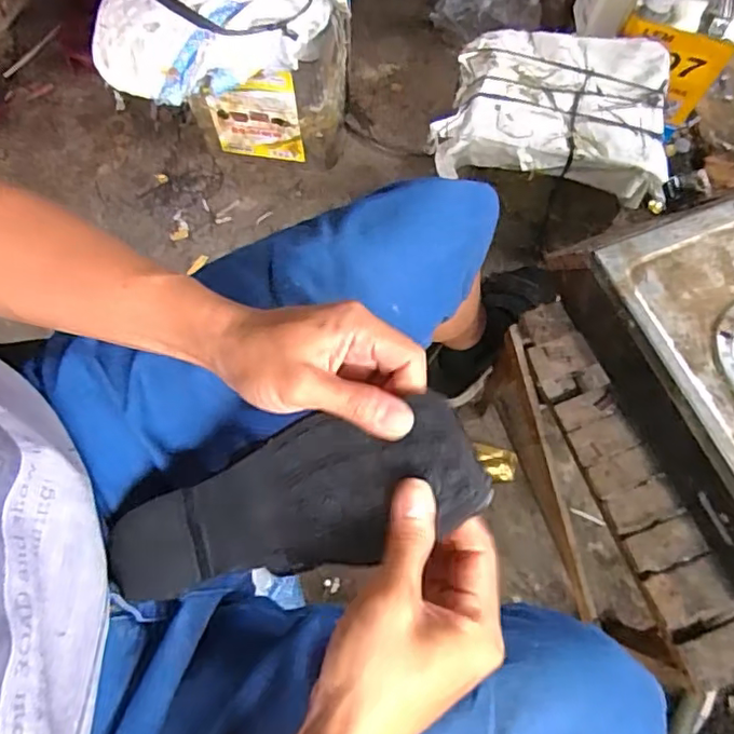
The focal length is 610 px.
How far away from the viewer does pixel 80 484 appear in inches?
14.96

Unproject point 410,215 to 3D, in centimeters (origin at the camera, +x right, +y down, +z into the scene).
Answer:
(3.3, -11.8, 45.2)

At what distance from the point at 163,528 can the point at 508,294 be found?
0.656 metres

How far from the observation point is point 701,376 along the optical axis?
1.458ft

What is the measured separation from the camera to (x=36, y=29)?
1171 millimetres

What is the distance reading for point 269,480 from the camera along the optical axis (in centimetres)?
38.2

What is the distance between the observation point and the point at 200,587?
0.421 m

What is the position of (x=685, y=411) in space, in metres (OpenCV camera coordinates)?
(0.233, 0.030, 0.444)

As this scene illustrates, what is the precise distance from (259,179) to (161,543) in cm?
80.5

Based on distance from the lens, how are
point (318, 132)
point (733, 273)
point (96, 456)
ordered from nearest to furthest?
point (96, 456), point (733, 273), point (318, 132)

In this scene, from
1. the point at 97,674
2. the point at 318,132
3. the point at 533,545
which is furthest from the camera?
the point at 318,132

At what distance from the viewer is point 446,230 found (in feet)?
1.506

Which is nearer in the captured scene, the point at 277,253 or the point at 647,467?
the point at 277,253

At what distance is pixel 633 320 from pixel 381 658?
31.6 centimetres

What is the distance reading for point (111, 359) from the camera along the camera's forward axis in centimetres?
42.9

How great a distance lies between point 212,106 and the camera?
93.4 cm

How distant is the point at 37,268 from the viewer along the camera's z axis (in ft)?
1.170

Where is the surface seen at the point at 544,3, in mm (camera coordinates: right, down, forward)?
(379, -780, 1207)

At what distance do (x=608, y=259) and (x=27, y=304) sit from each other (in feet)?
1.359

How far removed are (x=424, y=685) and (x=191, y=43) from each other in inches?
28.94

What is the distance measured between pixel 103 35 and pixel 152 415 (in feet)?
2.090

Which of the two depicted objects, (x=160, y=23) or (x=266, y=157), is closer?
(x=160, y=23)

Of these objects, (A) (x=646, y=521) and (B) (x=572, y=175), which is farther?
(B) (x=572, y=175)
